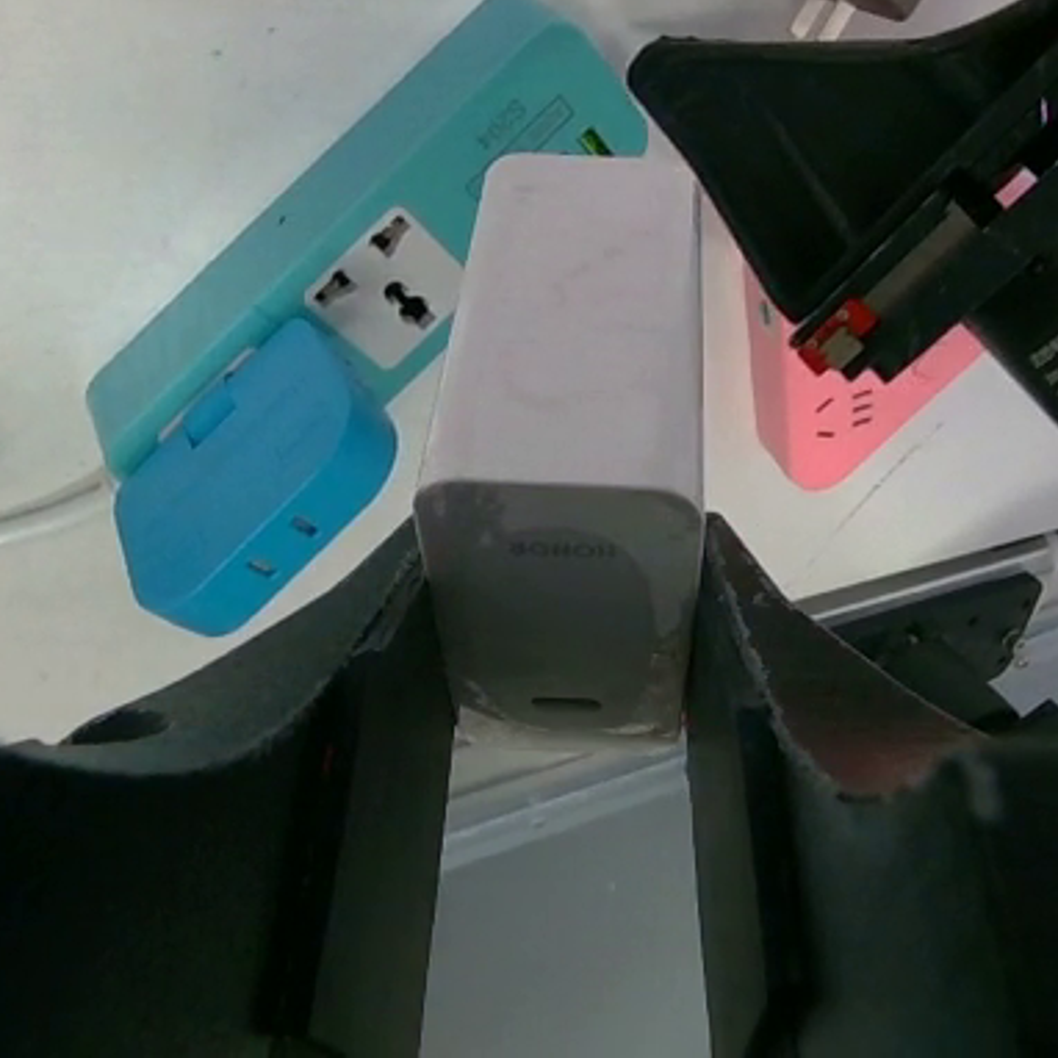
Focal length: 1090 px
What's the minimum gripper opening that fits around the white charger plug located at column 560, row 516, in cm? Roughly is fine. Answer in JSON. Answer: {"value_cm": 3}
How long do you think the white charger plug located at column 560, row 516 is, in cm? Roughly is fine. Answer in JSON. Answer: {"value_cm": 7}
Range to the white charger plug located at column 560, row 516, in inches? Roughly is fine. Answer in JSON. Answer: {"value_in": 4}
